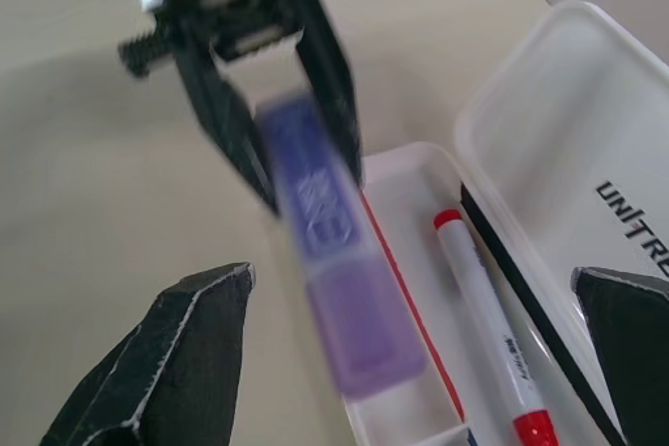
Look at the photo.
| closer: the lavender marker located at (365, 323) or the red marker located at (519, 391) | lavender marker |
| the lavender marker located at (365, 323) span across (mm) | 24 |
